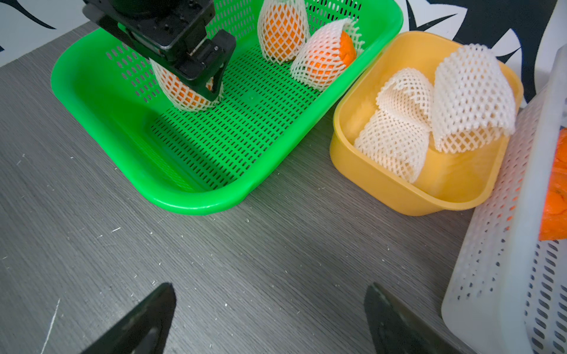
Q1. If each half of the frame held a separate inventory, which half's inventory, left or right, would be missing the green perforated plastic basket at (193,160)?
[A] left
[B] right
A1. B

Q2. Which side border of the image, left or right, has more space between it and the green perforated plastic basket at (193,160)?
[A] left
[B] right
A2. B

